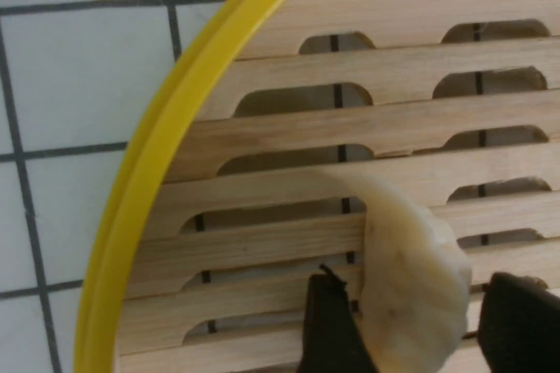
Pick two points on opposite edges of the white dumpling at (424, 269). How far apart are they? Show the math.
True size ≈ 2.5 cm
Edge pixels: (364, 276), (469, 264)
Apparent size = √((469 - 364)² + (276 - 264)²) = 106 px
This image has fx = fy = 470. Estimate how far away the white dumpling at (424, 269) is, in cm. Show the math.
Depth = focal length × true size / apparent size = 470 × 2.5 / 106 = 11.1 cm
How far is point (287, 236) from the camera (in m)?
0.123
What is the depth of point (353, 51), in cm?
12.0
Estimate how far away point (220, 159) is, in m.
0.117
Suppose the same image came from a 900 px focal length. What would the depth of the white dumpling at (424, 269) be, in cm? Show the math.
Depth = focal length × true size / apparent size = 900 × 2.5 / 106 = 21.2 cm
